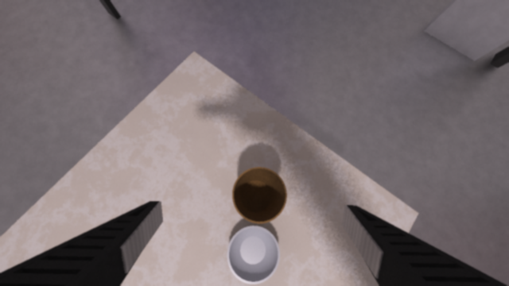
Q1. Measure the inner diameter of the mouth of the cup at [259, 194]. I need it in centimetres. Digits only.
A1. 6.7

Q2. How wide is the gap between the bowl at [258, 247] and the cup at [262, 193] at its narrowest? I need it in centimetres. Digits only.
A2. 1.5

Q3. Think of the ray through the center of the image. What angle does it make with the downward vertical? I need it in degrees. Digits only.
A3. 16

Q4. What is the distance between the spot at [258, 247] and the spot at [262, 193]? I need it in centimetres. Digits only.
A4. 8.9

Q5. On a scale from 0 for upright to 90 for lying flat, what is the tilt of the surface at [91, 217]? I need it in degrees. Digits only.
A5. 90

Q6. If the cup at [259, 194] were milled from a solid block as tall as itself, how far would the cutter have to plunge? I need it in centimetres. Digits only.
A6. 10.5

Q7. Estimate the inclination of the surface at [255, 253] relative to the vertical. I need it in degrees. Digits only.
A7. 90

